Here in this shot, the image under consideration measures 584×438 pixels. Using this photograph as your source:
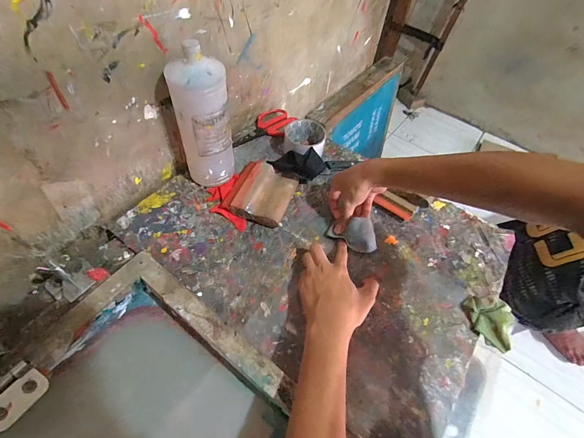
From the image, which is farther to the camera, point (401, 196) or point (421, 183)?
point (401, 196)

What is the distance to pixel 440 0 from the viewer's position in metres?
1.515

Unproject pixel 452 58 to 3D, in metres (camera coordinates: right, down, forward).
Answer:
(0.878, -0.878, 1.712)

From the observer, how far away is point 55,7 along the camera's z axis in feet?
1.047

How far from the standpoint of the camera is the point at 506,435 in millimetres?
964

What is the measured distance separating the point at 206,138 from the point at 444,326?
458 mm

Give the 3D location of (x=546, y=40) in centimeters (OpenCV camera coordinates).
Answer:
(110.8, -78.0, 136.2)

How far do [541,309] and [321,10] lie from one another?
3.395 ft

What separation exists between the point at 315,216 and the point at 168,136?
28.8 centimetres

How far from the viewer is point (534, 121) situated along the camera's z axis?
1.582m

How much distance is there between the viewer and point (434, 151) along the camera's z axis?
5.620ft

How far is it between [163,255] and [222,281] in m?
0.104

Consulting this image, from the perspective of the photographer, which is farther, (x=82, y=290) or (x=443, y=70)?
(x=443, y=70)

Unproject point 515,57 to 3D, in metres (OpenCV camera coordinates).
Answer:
(1.076, -0.774, 1.501)

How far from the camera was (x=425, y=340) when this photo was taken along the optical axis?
0.445 metres

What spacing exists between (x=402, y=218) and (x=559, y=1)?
4.524 ft

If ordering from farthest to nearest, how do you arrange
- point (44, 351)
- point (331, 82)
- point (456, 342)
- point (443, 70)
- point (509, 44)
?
point (443, 70)
point (509, 44)
point (331, 82)
point (456, 342)
point (44, 351)

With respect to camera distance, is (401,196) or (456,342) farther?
(401,196)

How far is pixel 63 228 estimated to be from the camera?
46.5 cm

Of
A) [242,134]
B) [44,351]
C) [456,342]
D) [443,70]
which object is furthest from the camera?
[443,70]

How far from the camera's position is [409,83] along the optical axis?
5.894 feet

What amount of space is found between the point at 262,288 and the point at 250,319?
1.92 inches

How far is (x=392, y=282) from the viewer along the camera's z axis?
0.497 meters
